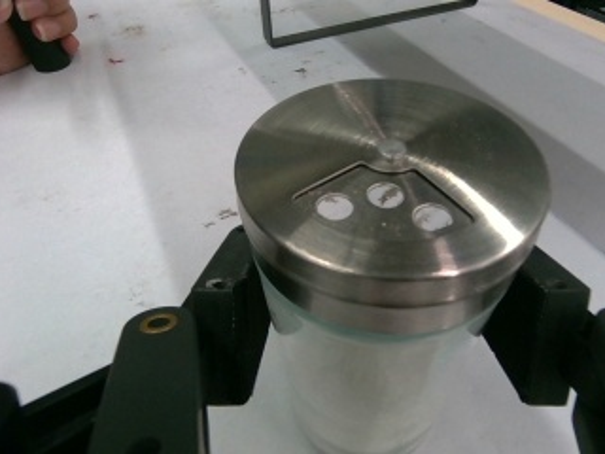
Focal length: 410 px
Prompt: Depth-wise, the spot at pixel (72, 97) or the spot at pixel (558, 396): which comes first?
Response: The spot at pixel (558, 396)

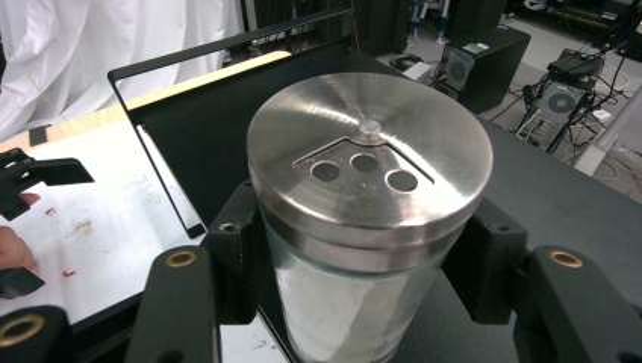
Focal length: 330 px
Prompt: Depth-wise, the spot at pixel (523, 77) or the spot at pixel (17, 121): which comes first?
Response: The spot at pixel (17, 121)

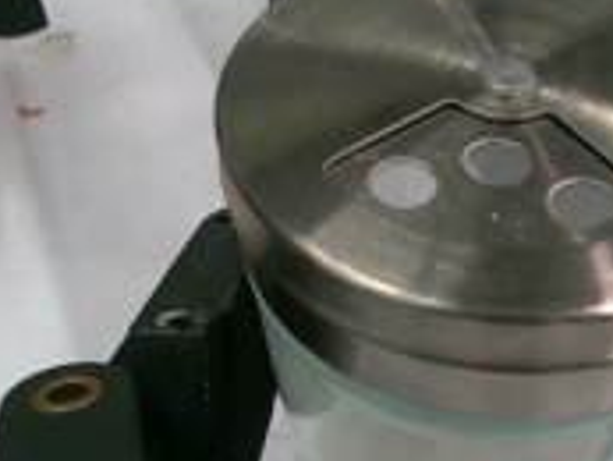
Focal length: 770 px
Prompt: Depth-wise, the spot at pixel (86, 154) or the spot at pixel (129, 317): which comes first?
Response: The spot at pixel (129, 317)

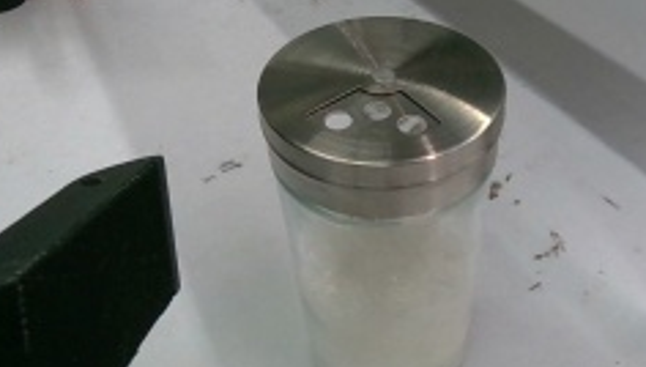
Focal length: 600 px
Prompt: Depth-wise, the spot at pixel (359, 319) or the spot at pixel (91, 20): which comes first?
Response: The spot at pixel (359, 319)

